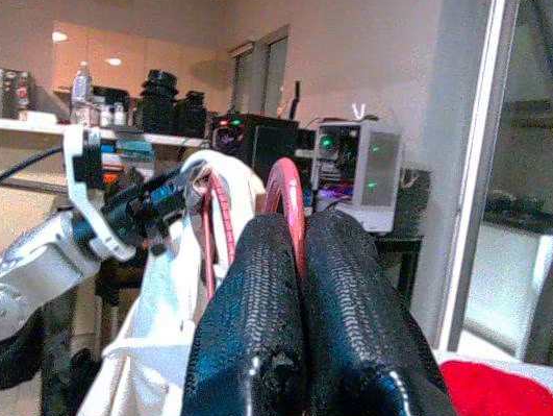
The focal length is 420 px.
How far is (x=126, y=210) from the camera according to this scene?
13.93 inches

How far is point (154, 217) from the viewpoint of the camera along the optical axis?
14.39 inches

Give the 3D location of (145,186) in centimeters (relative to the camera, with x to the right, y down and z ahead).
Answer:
(-11.9, -2.0, 37.3)

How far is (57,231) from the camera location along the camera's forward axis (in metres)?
0.35

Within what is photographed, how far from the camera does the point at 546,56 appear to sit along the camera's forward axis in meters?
1.38

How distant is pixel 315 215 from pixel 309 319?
2.9cm

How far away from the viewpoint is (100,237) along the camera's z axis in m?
0.35

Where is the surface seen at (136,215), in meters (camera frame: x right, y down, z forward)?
(-0.122, 0.006, 0.361)

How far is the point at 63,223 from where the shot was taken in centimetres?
35.4

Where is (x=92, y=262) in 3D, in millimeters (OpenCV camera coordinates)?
(-165, 48, 369)

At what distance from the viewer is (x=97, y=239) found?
1.167ft

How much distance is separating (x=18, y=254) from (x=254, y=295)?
346 millimetres

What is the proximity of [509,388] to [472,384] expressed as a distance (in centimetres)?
4.9

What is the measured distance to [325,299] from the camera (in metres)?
0.07

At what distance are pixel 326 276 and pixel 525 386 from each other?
0.69 meters

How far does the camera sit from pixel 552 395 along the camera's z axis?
595 millimetres
